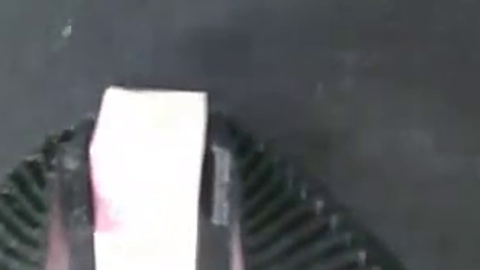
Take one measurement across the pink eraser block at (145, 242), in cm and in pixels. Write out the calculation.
Physical span ≈ 1.8 cm
Endpoints: (94, 239), (196, 246)
Span in pixels = √((196 − 94)² + (246 − 239)²) = 102 px
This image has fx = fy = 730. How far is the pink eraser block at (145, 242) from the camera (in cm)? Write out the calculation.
Depth = focal length × physical span ÷ span in pixels = 730 × 1.8 ÷ 102 = 12.9 cm
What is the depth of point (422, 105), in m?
0.137
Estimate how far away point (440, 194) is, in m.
0.148
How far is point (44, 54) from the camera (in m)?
0.148
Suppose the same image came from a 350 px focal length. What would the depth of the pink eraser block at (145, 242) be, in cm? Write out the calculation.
Depth = focal length × physical span ÷ span in pixels = 350 × 1.8 ÷ 102 = 6.2 cm
